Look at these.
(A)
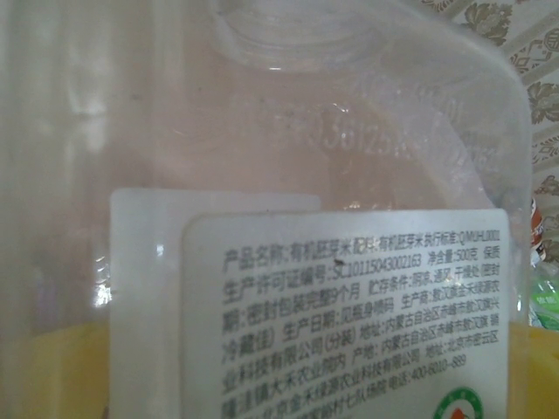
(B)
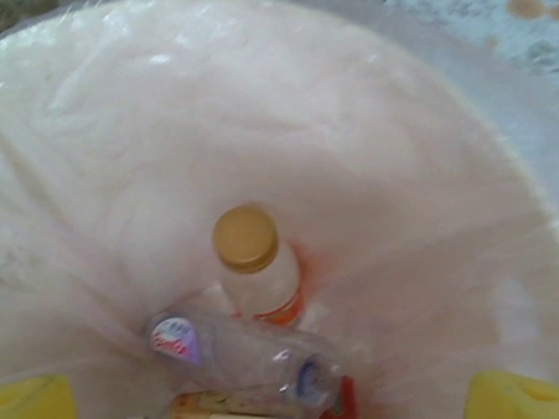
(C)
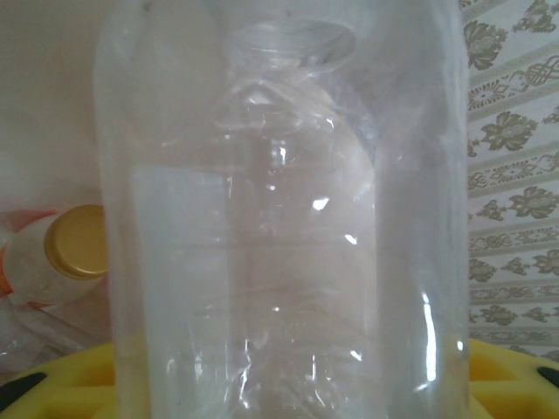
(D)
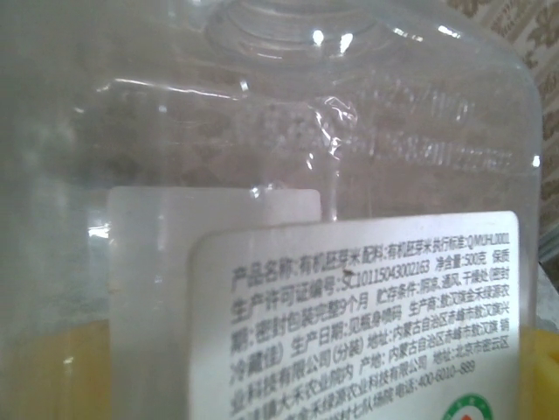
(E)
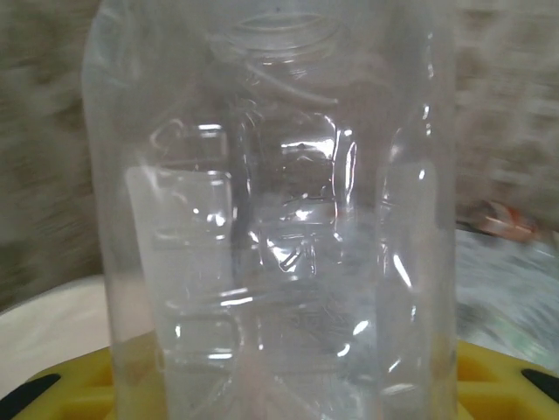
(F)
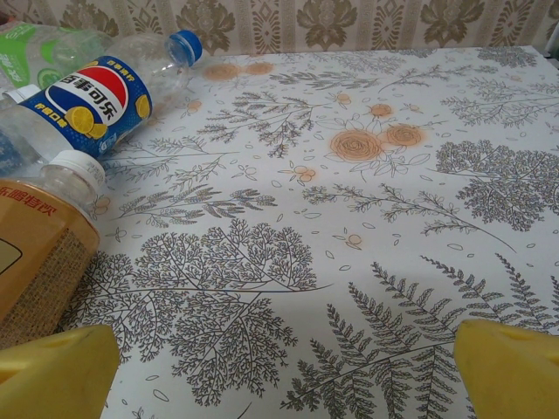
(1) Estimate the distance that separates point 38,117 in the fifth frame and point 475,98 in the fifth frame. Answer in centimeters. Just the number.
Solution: 57.2
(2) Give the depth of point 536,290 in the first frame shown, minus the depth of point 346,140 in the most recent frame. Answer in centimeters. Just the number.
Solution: 29.8
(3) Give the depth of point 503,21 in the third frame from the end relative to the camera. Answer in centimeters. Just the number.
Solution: 46.1
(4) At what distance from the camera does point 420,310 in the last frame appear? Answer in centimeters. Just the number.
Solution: 17.5
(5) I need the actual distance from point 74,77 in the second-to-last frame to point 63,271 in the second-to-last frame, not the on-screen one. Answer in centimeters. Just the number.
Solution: 19.3
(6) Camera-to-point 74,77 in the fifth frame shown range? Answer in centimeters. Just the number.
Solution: 31.5
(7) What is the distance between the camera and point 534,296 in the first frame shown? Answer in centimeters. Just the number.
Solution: 57.5
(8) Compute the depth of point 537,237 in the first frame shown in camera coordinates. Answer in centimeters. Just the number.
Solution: 58.8
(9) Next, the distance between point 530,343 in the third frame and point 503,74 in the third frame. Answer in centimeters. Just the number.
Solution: 61.8
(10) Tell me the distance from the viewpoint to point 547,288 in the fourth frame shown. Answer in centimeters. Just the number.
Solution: 75.3
